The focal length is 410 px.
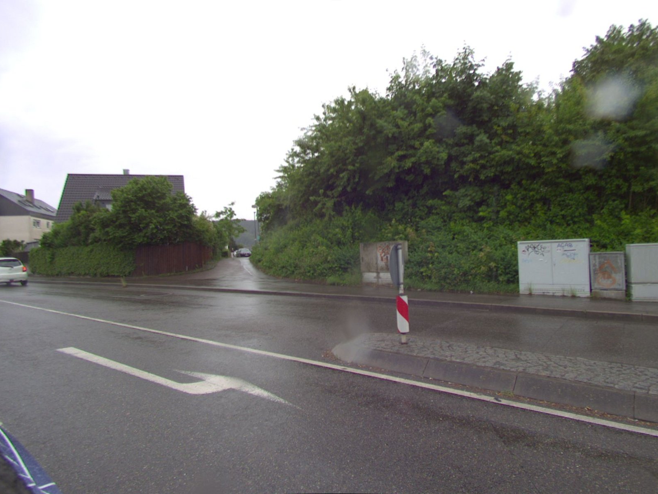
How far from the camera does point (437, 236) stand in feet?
48.3

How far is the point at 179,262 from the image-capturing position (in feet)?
77.5

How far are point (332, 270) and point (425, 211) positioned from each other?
440cm

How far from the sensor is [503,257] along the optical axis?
12.6 meters

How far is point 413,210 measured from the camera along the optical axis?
17.1 meters

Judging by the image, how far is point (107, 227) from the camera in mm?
23812

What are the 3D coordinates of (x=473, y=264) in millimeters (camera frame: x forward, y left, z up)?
(13184, -4693, -536)

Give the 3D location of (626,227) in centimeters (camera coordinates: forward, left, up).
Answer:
(1275, -942, 62)

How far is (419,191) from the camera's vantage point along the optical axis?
1785 cm

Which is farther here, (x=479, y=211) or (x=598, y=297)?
(x=479, y=211)

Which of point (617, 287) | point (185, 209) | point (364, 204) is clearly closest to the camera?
point (617, 287)

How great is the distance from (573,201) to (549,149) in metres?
1.94

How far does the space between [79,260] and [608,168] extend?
89.6ft

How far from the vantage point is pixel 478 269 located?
1295cm

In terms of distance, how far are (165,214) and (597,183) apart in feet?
65.9

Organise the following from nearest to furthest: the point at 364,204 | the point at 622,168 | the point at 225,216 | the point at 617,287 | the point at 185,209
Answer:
the point at 617,287 → the point at 622,168 → the point at 364,204 → the point at 185,209 → the point at 225,216

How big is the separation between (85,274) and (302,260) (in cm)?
1477

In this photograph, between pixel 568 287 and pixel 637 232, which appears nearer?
pixel 568 287

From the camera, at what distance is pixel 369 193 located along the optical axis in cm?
1653

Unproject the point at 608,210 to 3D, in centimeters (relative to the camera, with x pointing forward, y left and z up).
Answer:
(1318, -913, 116)

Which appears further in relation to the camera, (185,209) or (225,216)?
(225,216)

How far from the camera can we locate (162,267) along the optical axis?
2314 cm

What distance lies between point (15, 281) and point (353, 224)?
17624 millimetres
